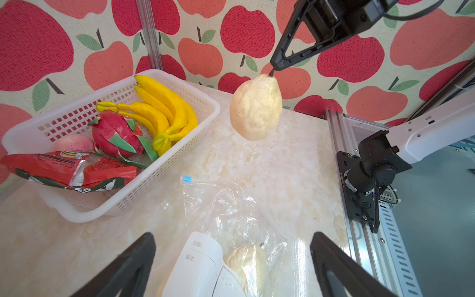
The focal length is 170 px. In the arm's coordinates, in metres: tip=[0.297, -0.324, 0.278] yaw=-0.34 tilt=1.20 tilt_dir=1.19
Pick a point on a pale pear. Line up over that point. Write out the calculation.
Pale pear: at (255, 108)
Spot straight below the gripper: (222, 275)
Offset right in the image ≈ 0.027 m
Offset up in the image ≈ 0.131 m
Image right, in the arm's axes = (cos(yaw), sin(yaw)) = (cos(-0.34), sin(-0.34)) = (0.943, -0.333)
Image up, in the arm's axes = (-sin(yaw), cos(yaw)) = (0.333, 0.943)
Move = offset right × image right + offset up × image up = 0.027 × (0.943, -0.333) + 0.131 × (0.333, 0.943) = (0.069, 0.115) m
Goal = tip + move = (0.297, -0.324) + (0.069, 0.115) = (0.366, -0.209) m
Length of the move = √(0.069² + 0.115²) = 0.134 m
Already lined up (within 0.02 m)? 0.134 ≥ 0.02, so no
